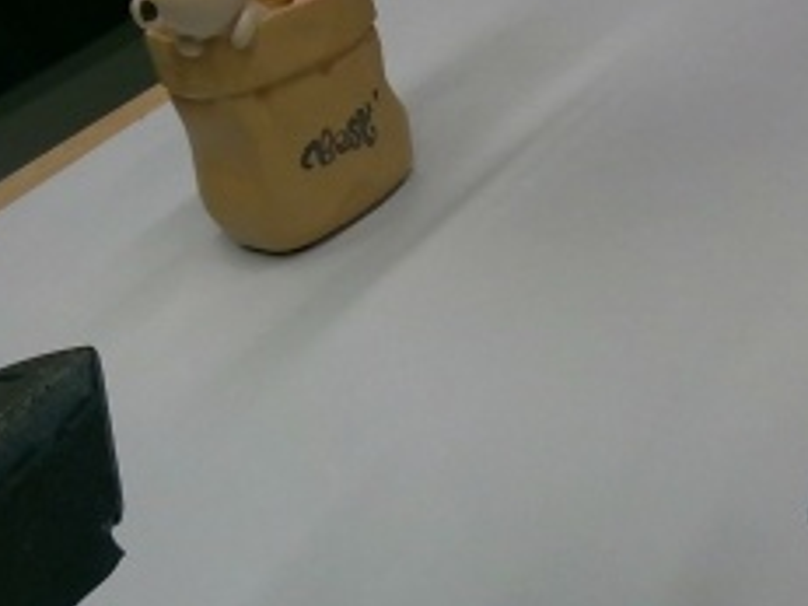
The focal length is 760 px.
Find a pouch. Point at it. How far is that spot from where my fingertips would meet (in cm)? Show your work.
Where the fingertips would meet: at (480, 427), depth: about 11.2 cm
Pouch: at (285, 120), depth: about 24.9 cm
Ahead = object depth - fingertip depth = 24.9 - 11.2 = 13.7 cm
Right of the fingertips: about -5.2 cm
Down from the fingertips: about -9.8 cm
Distance = sqrt(ahead^2 + right^2 + down^2) = sqrt(13.7^2 + (-5.2)^2 + (-9.8)^2) = 17.6 cm
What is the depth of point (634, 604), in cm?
15.5
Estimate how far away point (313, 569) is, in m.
0.181
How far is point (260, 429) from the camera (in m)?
0.221
